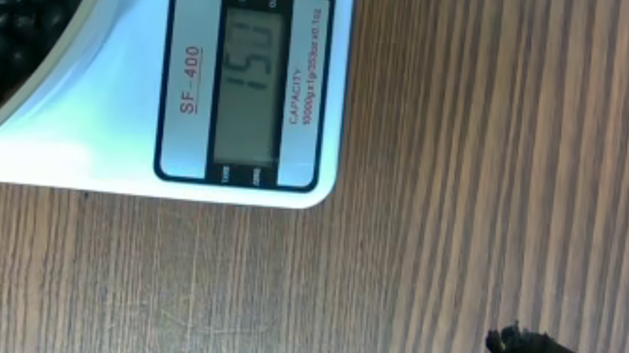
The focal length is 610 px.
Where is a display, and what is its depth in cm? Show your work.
Pixel: (246, 119)
Endpoints: (244, 164), (257, 12)
Span in the image = sqrt((257 - 244)^2 + (164 - 12)^2) = 153 px
Physical span ≈ 5.1 cm
Distance = focal length * physical span / span in the image = 610 * 5.1 / 153 = 20.3 cm
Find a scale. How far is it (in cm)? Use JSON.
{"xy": [196, 119], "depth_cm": 20.2}
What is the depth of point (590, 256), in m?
0.219
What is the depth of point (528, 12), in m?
0.218
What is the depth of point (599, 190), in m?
0.219
